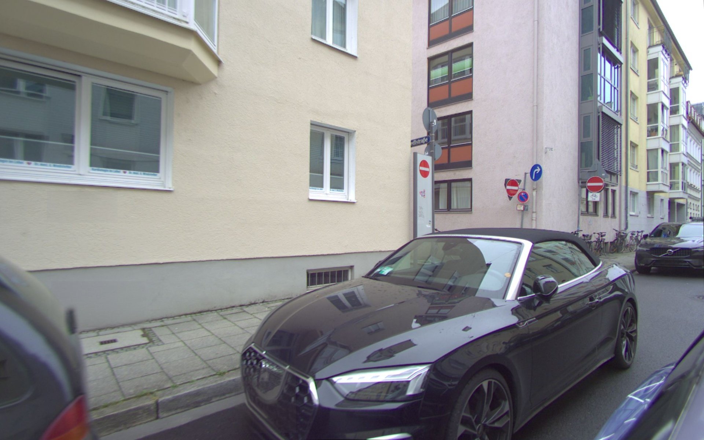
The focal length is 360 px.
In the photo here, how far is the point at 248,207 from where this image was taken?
570 centimetres

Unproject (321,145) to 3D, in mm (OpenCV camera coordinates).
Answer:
(-488, -1278, 6881)

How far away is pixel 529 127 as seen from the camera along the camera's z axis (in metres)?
13.0

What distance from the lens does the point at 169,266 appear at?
16.2 feet

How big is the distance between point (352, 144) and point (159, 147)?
3.54 metres

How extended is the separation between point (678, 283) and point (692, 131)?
113 ft

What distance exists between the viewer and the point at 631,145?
63.9 ft

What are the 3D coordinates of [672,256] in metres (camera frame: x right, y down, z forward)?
(9.68, 1.15, 10.85)

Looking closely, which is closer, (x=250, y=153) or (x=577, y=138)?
(x=250, y=153)

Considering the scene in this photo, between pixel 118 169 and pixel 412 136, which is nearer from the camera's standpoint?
pixel 118 169

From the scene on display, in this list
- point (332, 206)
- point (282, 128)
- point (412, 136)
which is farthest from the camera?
point (412, 136)

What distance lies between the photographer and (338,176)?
7.11 meters

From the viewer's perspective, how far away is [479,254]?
4.05 m

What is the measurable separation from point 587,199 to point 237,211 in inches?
638

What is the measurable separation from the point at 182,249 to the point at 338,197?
304 centimetres

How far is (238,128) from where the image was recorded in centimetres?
559

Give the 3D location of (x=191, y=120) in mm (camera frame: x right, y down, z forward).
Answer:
(-2207, -1292, 5145)

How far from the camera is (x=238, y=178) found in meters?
5.58

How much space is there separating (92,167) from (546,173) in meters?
13.0

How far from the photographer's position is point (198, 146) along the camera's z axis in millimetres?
5208

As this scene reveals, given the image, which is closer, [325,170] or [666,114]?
[325,170]

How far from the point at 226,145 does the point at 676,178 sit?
33.6 metres

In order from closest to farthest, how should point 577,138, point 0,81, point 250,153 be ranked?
1. point 0,81
2. point 250,153
3. point 577,138
